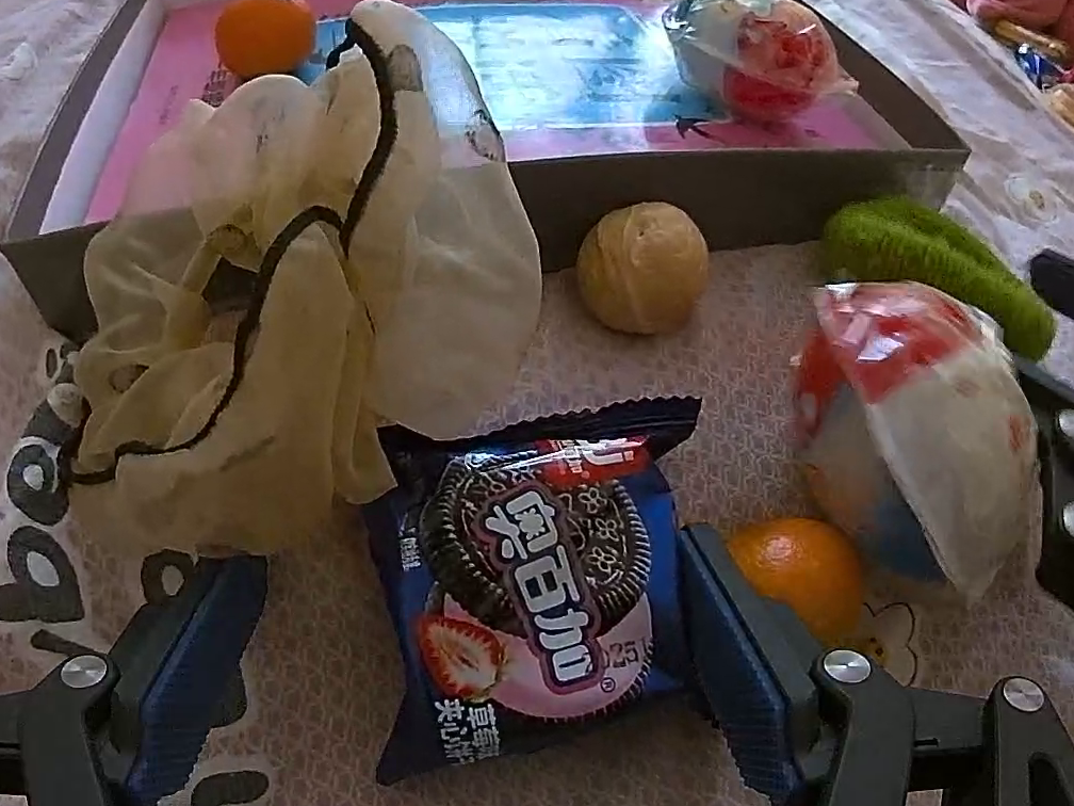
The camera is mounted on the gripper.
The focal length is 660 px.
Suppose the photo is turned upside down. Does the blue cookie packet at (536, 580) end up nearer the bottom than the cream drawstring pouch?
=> no
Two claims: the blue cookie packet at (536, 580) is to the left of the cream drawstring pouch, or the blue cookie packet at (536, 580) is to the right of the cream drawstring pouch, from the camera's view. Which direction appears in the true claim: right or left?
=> right
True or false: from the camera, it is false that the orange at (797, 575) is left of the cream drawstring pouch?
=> true
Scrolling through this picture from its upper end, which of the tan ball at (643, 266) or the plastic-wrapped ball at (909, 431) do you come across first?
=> the tan ball
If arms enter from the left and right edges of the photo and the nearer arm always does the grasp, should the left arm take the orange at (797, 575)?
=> no
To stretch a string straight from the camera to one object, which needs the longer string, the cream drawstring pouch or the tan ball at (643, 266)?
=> the tan ball
